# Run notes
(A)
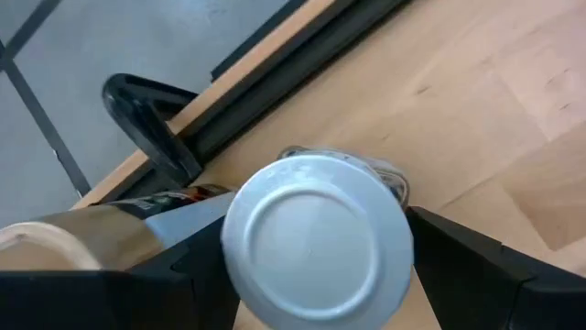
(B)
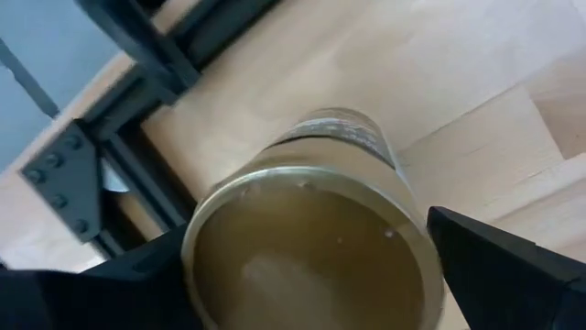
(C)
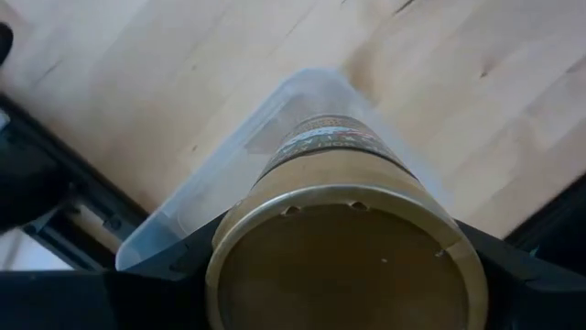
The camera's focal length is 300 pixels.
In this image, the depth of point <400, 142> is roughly 26.6cm.
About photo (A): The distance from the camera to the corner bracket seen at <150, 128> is 16.6cm.
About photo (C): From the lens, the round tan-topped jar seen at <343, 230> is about 6.4cm away.
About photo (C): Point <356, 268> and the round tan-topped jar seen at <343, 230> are 1.0cm apart.
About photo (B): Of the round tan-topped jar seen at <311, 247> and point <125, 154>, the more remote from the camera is point <125, 154>.
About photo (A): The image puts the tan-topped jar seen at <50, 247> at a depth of 8.1cm.
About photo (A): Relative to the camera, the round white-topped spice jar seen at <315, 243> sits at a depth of 7.5cm.
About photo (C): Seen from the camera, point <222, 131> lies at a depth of 26.0cm.
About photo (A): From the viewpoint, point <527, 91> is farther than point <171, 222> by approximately 3.7cm.
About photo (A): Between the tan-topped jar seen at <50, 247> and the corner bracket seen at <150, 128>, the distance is 9.7cm.
